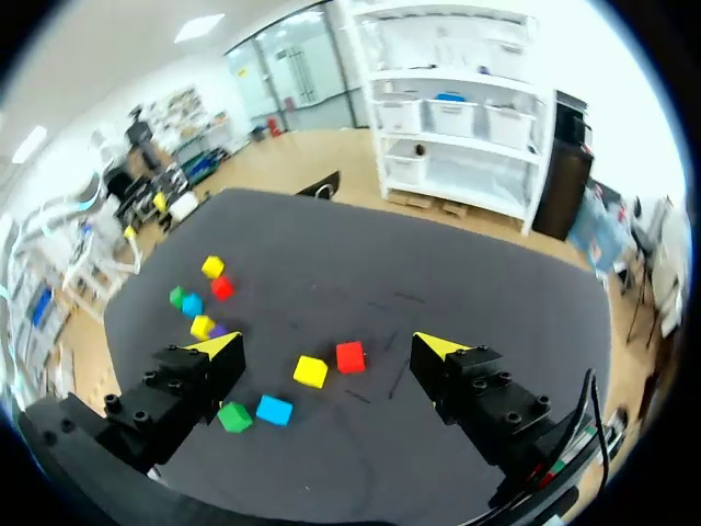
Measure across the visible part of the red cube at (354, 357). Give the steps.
Physical size ≈ 3.4 cm
Opposite edges: (336, 359), (365, 356)
Apparent size = √((365 − 336)² + (359 − 356)²) = 29 px
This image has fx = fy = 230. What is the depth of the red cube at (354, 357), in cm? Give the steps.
Depth = focal length × physical size ÷ apparent size = 230 × 3.4 ÷ 29 = 27.0 cm
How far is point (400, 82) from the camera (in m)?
1.40
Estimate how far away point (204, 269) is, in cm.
44.0
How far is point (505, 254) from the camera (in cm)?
33.1
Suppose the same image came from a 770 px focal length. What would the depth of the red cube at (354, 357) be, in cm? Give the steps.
Depth = focal length × physical size ÷ apparent size = 770 × 3.4 ÷ 29 = 90.3 cm
